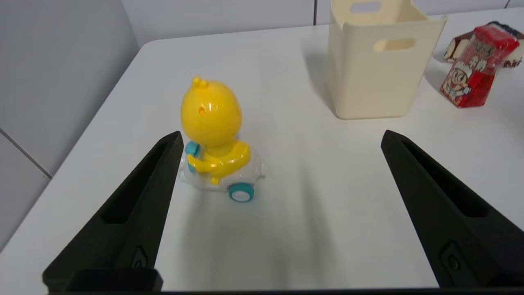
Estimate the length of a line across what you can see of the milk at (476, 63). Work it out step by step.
Real span ≈ 4.6 cm
Endpoints: (460, 54), (495, 75)
Apparent span = √((495 − 460)² + (75 − 54)²) = 41 px
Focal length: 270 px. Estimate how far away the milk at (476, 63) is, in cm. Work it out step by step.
Distance = focal length × real span ÷ apparent span = 270 × 4.6 ÷ 41 = 30.3 cm
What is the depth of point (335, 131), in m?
0.332
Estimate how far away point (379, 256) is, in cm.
22.0
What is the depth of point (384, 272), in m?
0.211
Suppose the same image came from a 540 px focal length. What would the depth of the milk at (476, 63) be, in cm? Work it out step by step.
Distance = focal length × real span ÷ apparent span = 540 × 4.6 ÷ 41 = 60.6 cm
